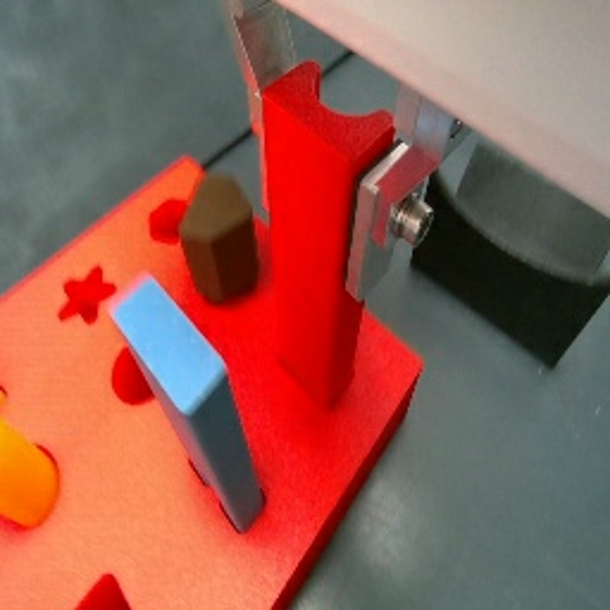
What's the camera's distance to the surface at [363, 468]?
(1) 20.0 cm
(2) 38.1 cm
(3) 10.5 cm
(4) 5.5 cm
1
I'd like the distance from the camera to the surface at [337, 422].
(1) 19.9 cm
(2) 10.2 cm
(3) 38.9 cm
1
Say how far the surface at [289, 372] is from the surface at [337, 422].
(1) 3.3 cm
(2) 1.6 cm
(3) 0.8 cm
1
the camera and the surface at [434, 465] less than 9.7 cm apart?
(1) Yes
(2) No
2
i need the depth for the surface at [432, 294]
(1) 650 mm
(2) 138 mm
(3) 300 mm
3
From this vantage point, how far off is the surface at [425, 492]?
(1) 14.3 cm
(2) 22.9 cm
2
